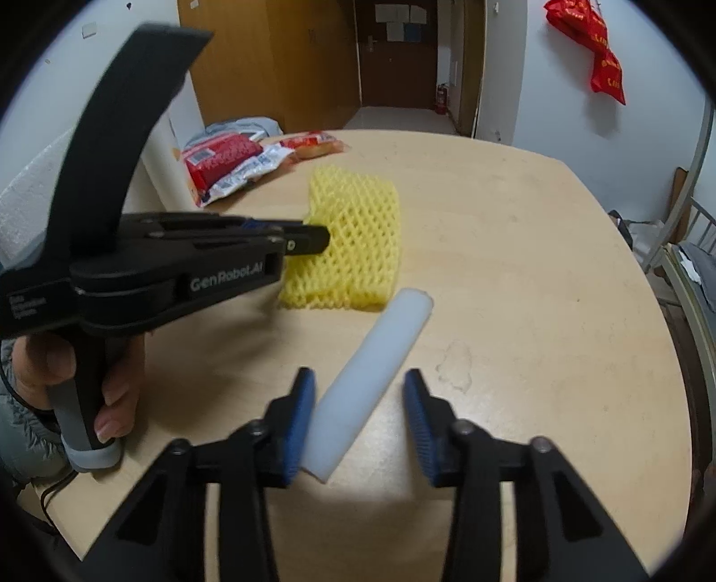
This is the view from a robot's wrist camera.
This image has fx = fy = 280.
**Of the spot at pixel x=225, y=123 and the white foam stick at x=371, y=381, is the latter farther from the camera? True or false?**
false

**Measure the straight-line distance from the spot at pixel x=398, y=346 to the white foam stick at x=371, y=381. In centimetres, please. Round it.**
Roughly 2 centimetres.

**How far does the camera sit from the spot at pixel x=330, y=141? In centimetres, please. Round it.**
29 centimetres.

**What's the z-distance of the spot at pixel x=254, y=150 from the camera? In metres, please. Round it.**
Roughly 0.29 metres from the viewpoint.

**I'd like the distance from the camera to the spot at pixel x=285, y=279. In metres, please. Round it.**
The camera is 0.16 metres from the spot at pixel x=285, y=279.

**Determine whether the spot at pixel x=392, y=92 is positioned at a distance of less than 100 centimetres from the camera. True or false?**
false

